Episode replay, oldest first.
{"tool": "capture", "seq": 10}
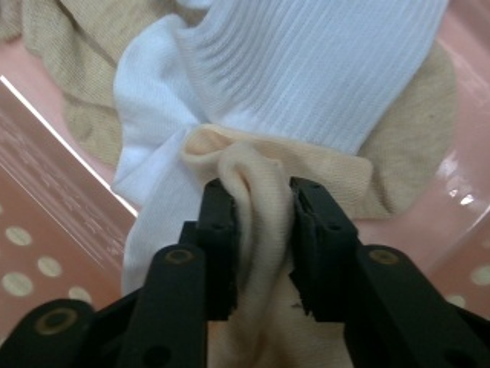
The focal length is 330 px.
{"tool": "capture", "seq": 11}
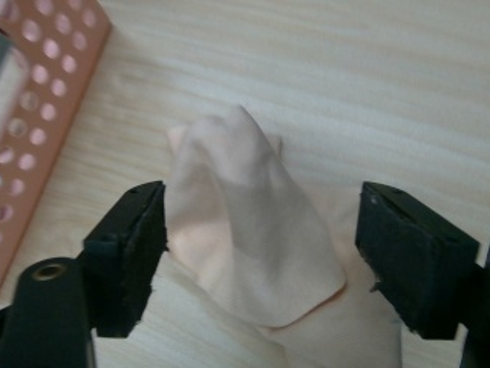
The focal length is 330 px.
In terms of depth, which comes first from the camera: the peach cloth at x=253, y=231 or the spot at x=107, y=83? The peach cloth at x=253, y=231.
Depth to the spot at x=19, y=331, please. Approximately 5.0 centimetres.
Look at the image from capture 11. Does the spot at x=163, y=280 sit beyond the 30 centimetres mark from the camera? Nope.
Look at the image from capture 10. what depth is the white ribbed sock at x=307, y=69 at Approximately 10.7 centimetres.
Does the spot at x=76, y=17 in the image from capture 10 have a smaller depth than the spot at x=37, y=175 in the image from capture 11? Yep.
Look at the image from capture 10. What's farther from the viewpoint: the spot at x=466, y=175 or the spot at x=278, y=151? The spot at x=466, y=175.
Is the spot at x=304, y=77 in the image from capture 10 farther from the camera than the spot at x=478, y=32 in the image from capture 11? Nope.
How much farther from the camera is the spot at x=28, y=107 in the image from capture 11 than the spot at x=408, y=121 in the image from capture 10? 4.4 centimetres.
